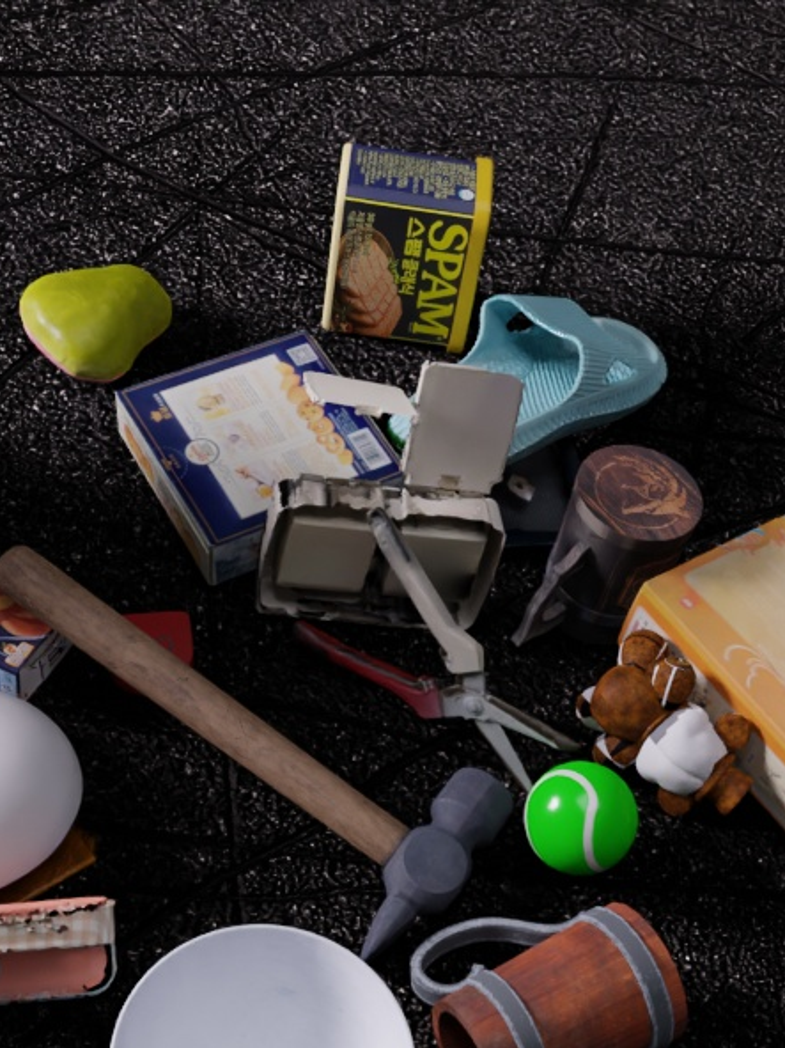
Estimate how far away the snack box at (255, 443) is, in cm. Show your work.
Edges: (178, 534), (370, 419)
Actual size ≈ 14.7 cm
Size in pixels = sqrt((370 - 178)^2 + (534 - 419)^2) = 224 px
Focal length ≈ 1630 px
Depth = focal length * actual size / size in pixels = 1630 * 14.7 / 224 = 107.0 cm
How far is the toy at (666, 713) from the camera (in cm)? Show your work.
Edges: (602, 675), (748, 792)
Actual size ≈ 11.2 cm
Size in pixels = sqrt((748 - 602)^2 + (792 - 675)^2) = 187 px
Depth = focal length * actual size / size in pixels = 1630 * 11.2 / 187 = 97.6 cm
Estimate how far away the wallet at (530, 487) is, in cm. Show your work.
Edges: (560, 441), (529, 547)
Actual size ≈ 7.6 cm
Size in pixels = sqrt((560 - 529)^2 + (547 - 441)^2) = 110 px
Depth = focal length * actual size / size in pixels = 1630 * 7.6 / 110 = 112.6 cm
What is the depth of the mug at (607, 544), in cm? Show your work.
Edges: (656, 451), (581, 637)
Actual size ≈ 12.7 cm
Size in pixels = sqrt((656 - 581)^2 + (637 - 451)^2) = 201 px
Depth = focal length * actual size / size in pixels = 1630 * 12.7 / 201 = 103.0 cm
